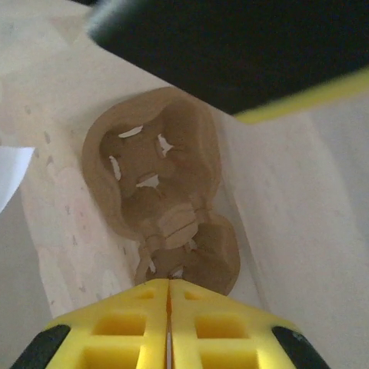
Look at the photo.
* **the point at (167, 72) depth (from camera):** 2.4 inches
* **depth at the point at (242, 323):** 2.6 inches
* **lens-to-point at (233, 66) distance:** 2.2 inches
